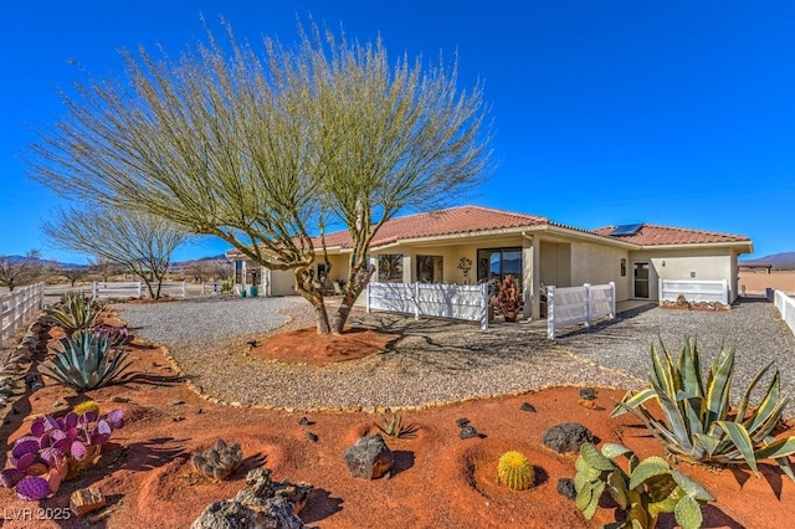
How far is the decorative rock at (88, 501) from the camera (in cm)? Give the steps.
Opposite edges: (69, 507), (104, 495)
Real size ≈ 24.6 cm
Apparent size = √((104 − 69)² + (507 − 495)²) = 37 px
Focal length ≈ 380 px
Distance from the camera = focal length × real size ÷ apparent size = 380 × 24.6 ÷ 37 = 252.6 cm
